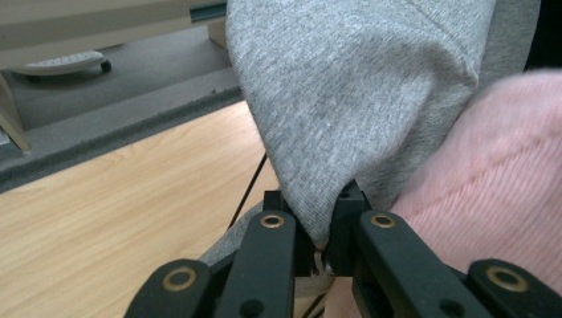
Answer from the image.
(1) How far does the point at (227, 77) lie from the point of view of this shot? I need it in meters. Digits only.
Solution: 1.594
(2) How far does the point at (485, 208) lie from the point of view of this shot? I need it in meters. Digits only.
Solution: 0.095
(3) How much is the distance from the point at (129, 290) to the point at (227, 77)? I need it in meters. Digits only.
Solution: 1.477
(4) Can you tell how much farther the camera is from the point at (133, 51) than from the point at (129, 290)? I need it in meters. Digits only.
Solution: 1.497
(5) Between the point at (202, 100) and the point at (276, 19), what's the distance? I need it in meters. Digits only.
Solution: 1.416
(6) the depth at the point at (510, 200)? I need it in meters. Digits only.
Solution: 0.092
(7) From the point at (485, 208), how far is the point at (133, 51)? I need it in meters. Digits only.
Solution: 2.017
